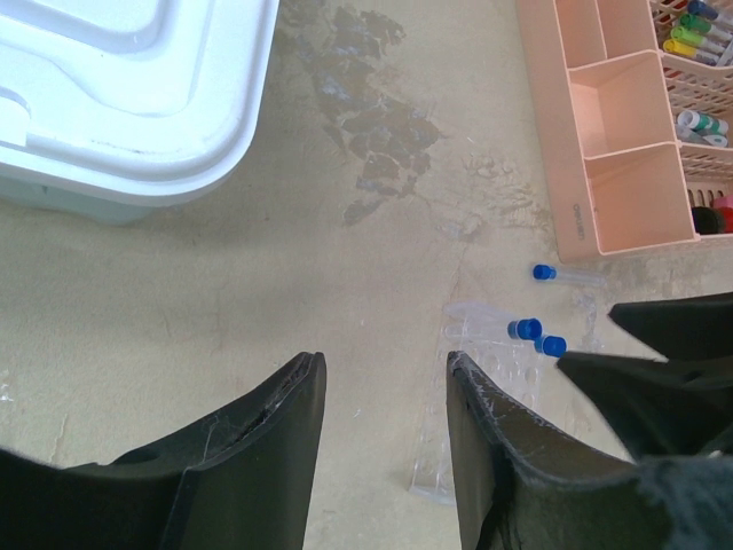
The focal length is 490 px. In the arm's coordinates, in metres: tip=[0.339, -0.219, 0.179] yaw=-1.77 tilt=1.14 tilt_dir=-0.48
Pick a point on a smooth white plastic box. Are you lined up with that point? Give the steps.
Smooth white plastic box: pixel (91, 96)
Going straight down, the gripper lands at: (249, 378)
Error right in the image: about -0.084 m
Error up in the image: about 0.068 m
Image right, in the arm's axes = (cos(yaw), sin(yaw)) = (cos(-1.77), sin(-1.77)) = (-0.198, -0.980)
Image up, in the arm's axes = (-sin(yaw), cos(yaw)) = (0.980, -0.198)
Move = error right * image right + error up * image up = -0.084 * (-0.198, -0.980) + 0.068 * (0.980, -0.198) = (0.083, 0.069) m
Goal = tip + move = (0.339, -0.219) + (0.083, 0.069) = (0.422, -0.150) m
Length of the move = sqrt(0.083^2 + 0.069^2) = 0.108 m
Lined up (within 0.02 m)? 0.108 >= 0.02, so no
